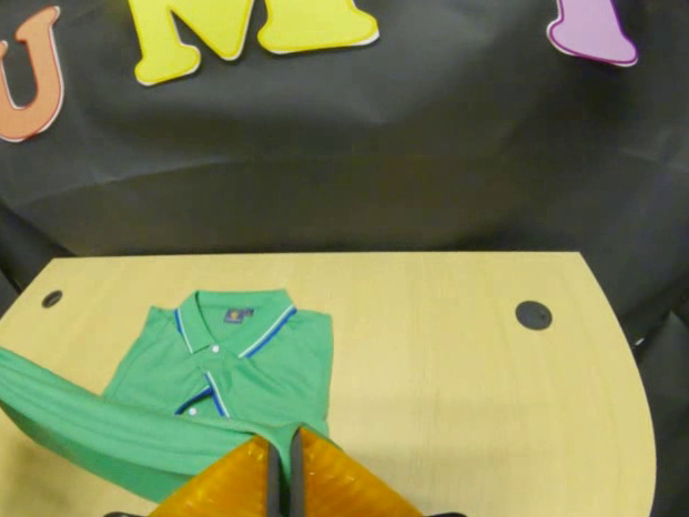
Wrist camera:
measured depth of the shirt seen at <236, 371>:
39.0 cm.
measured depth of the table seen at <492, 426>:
31.2 cm.
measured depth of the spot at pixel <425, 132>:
43.2 cm.
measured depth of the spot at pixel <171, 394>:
36.0 cm.
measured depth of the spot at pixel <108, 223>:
58.2 cm.
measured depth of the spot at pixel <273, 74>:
40.0 cm.
